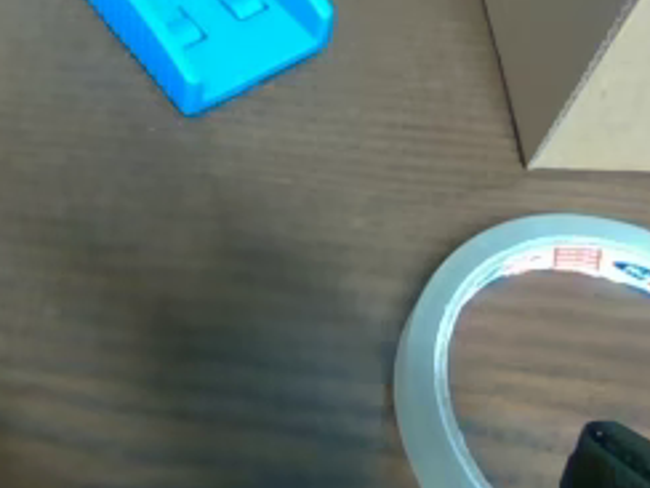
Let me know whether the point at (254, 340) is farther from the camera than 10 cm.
yes
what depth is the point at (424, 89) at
The point at (424, 89) appears at a camera distance of 26.2 cm.
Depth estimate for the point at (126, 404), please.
In this image, the depth of the point at (126, 404) is roughly 20.0 cm.
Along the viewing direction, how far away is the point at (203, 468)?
The point at (203, 468) has a depth from the camera of 19.6 cm.
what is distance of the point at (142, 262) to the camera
The range from the camera to the point at (142, 262) is 21.8 cm.
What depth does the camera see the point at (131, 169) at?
The point at (131, 169) sits 23.1 cm from the camera.
